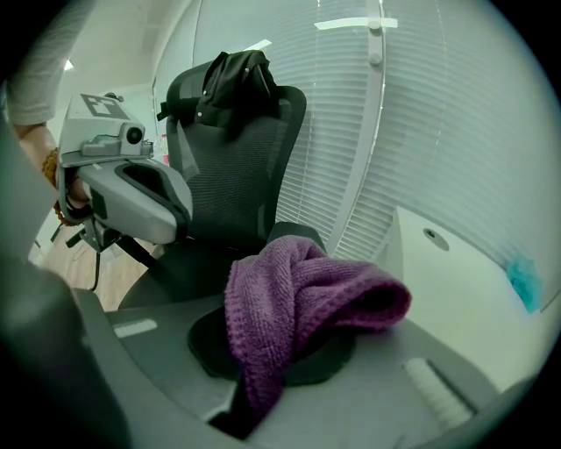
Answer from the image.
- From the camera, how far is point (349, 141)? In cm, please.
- 31.2 centimeters from the camera.
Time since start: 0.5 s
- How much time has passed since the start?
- 0.5 seconds have passed since the start.
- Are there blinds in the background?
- Yes, there are.
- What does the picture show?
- A wide-angle view of a purple knit cloth in front of a black office chair, with a hand holding a grey device at the left and closed window blinds behind.
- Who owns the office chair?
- Can't tell from the photo.
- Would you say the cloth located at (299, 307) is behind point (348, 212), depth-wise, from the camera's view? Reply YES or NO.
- NO
